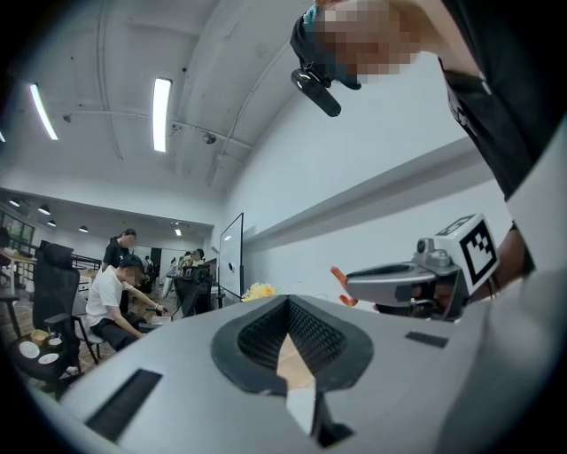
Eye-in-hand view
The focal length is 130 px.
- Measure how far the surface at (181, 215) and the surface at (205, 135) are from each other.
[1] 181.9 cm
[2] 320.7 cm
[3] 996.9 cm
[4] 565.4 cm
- [1] 181.9 cm
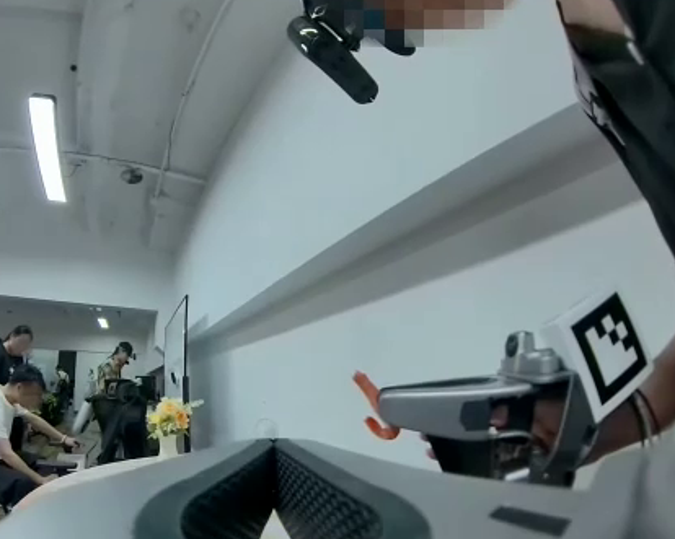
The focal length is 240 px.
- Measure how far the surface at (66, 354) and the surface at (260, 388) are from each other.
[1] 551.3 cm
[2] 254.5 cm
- [1] 551.3 cm
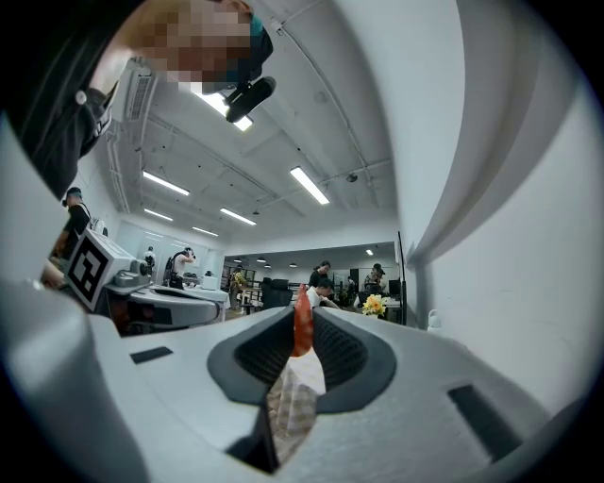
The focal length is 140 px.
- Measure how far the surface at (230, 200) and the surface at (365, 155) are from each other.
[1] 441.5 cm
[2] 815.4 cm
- [1] 441.5 cm
